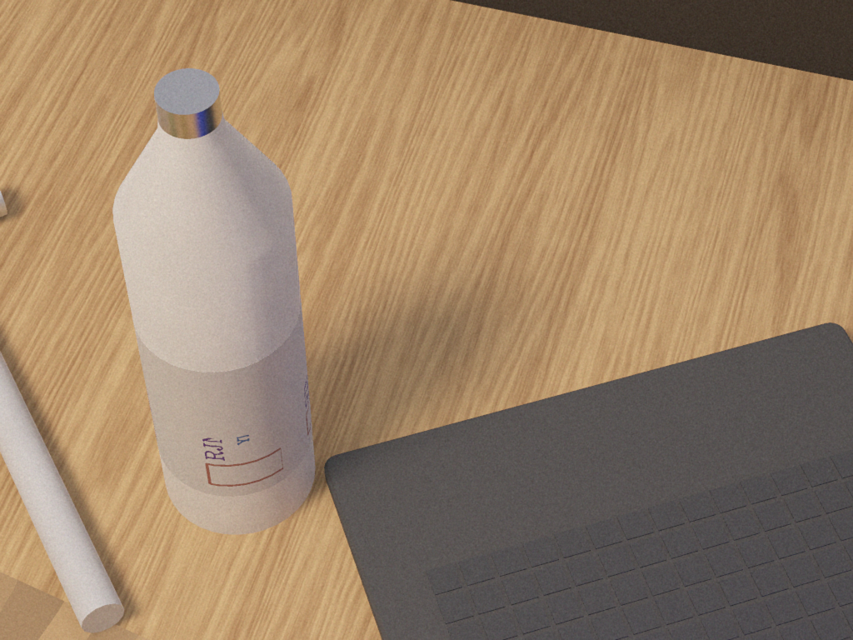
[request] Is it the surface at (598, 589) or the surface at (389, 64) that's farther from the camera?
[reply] The surface at (389, 64)
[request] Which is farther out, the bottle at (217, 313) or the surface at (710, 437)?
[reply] The surface at (710, 437)
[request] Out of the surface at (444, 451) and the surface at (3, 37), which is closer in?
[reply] The surface at (444, 451)
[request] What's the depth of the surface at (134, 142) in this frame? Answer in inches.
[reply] 50.6 inches
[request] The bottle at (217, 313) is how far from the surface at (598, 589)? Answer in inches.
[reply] 10.9 inches
